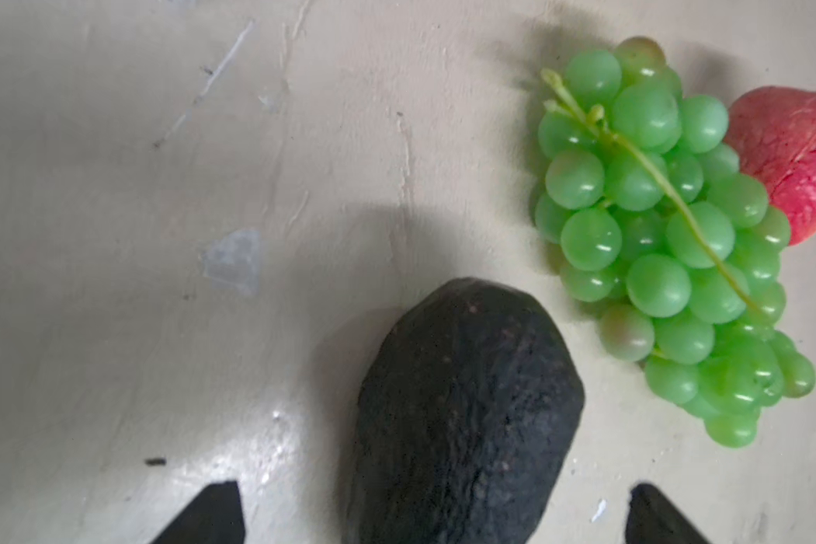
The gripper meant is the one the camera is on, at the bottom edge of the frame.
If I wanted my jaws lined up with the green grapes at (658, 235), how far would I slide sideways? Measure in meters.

right: 0.073m

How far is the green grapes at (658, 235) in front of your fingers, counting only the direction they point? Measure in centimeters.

8.2cm

